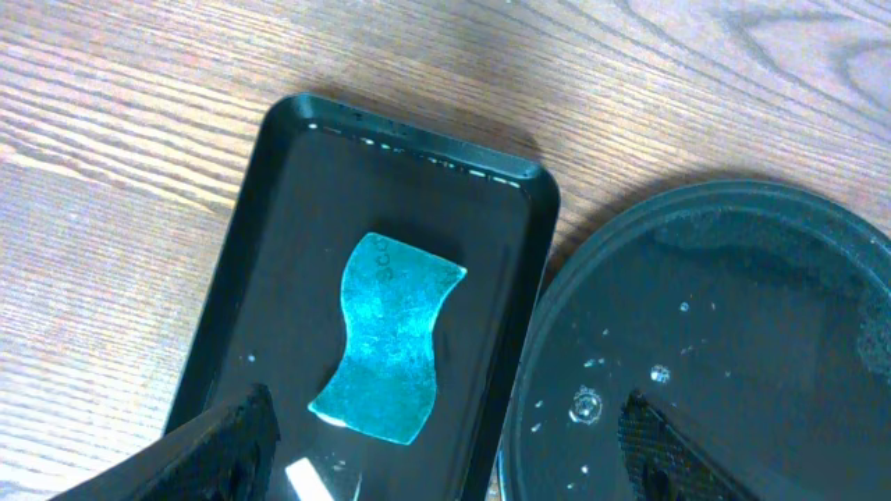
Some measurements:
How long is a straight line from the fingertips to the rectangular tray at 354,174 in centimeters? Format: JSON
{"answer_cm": 23.7}
